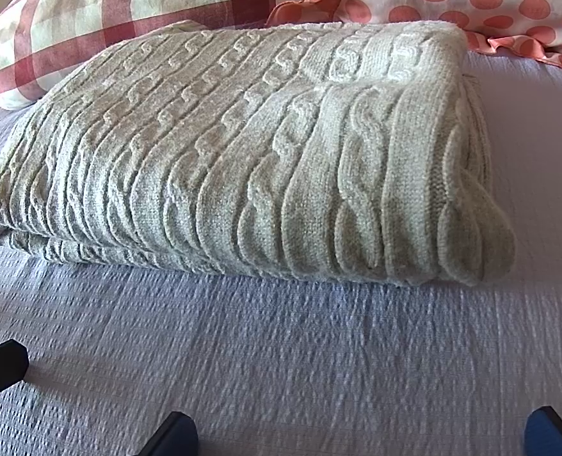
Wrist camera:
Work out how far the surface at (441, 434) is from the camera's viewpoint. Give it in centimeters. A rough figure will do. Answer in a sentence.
The surface at (441, 434) is at a depth of 9 centimeters.
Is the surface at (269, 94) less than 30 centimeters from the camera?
Yes
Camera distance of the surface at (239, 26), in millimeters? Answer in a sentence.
The distance between the lens and the surface at (239, 26) is 335 millimeters.
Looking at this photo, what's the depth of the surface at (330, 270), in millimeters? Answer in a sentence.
In this image, the depth of the surface at (330, 270) is roughly 99 millimeters.
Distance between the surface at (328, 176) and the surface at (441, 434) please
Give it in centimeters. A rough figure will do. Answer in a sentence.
The distance of the surface at (328, 176) from the surface at (441, 434) is about 8 centimeters.
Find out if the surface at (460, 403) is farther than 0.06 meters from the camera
Yes
